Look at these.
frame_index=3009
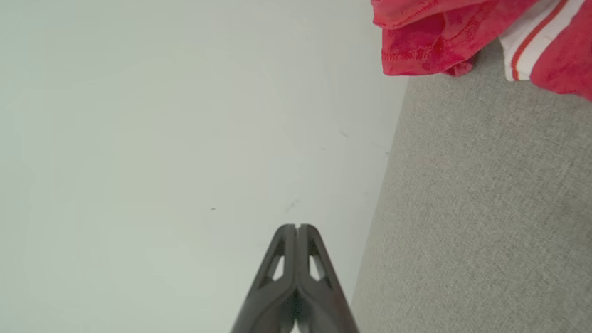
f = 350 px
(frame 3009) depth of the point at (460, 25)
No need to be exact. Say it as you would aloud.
Six inches.
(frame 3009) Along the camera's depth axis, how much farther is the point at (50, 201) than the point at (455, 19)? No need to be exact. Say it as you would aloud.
Twelve inches.
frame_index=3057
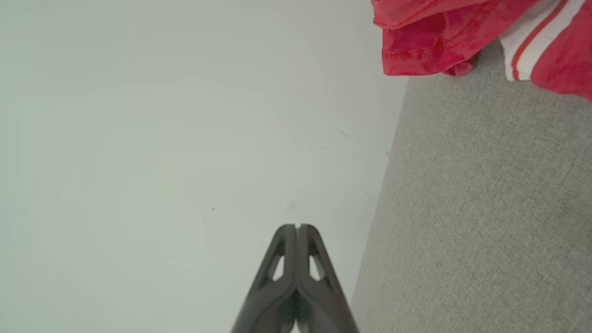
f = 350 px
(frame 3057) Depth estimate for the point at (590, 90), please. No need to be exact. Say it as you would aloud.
Five inches.
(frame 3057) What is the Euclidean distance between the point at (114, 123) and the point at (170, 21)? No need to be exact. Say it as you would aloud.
Five inches.
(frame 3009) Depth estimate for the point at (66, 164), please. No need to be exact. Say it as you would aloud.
Seventeen inches.
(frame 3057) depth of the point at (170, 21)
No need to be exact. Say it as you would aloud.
Fifteen inches.
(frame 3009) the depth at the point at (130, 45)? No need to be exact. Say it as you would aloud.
Sixteen inches.
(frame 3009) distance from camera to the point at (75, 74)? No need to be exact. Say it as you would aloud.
Sixteen inches.
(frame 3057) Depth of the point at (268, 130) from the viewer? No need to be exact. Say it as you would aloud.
Sixteen inches.
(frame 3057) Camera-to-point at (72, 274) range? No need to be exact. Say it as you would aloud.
Seventeen inches.
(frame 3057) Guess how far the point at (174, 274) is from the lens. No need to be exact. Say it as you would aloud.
Eighteen inches.
